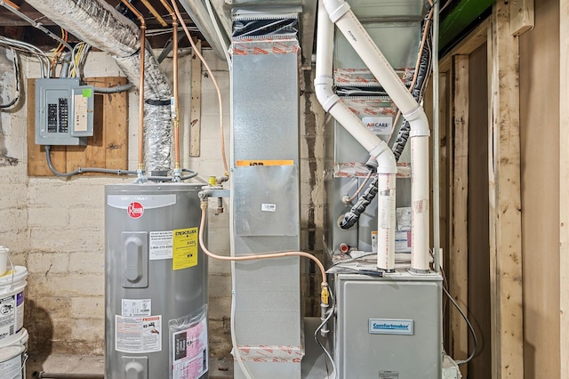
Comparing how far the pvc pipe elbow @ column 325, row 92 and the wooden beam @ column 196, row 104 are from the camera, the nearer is the pvc pipe elbow.
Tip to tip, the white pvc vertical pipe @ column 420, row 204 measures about 2 feet.
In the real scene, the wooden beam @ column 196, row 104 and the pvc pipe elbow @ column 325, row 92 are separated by 4 feet, point to point.
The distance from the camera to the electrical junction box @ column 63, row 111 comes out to 7 feet.
